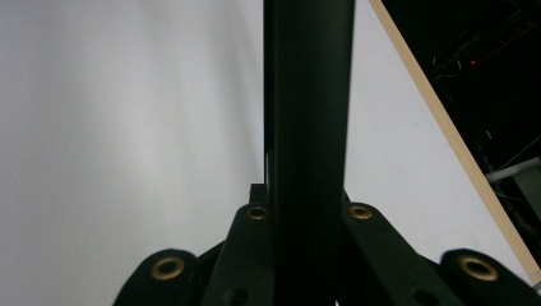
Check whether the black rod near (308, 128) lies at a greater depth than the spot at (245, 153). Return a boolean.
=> false
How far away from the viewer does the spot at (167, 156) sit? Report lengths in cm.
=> 19.8 cm
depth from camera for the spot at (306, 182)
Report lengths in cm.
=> 5.1 cm
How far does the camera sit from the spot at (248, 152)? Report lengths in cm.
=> 23.1 cm
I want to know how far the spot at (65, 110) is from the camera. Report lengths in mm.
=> 181 mm
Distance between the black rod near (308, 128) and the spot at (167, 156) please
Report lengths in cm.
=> 17.0 cm
